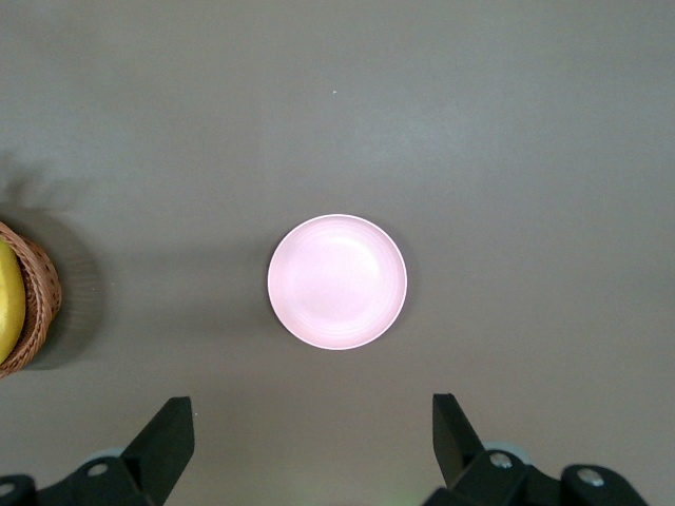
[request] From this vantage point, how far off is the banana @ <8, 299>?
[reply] The banana @ <8, 299> sits about 55.0 cm away.
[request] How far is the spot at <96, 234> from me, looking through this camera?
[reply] The camera is 59.5 cm from the spot at <96, 234>.
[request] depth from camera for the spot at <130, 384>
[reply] It's 63.1 cm away.
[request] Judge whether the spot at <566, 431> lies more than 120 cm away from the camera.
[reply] No.
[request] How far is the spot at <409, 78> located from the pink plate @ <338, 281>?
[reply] approx 30.1 cm
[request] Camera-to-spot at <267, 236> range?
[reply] Depth: 59.4 cm.
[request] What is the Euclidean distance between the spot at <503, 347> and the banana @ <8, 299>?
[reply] Roughly 70.7 cm.
